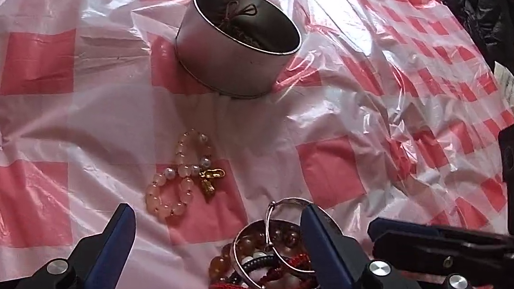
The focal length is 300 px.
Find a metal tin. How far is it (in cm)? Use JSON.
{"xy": [236, 50], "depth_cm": 20.4}
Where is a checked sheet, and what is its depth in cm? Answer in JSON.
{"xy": [26, 60], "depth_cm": 17.8}
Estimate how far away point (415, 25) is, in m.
0.575
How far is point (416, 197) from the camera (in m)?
0.246
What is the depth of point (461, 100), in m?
0.436
